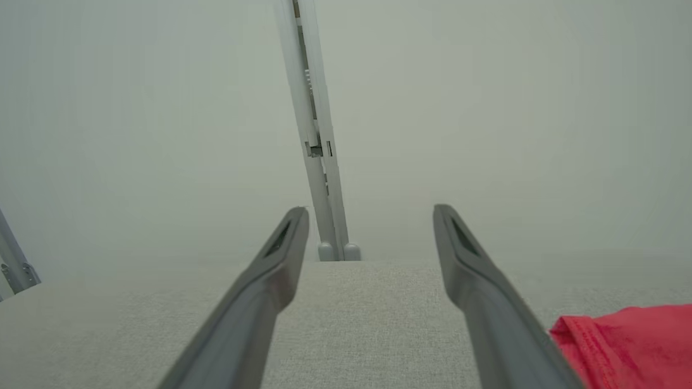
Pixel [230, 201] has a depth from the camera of 822mm.
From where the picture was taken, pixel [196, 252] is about 895mm away.
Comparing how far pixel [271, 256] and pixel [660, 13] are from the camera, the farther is pixel [660, 13].
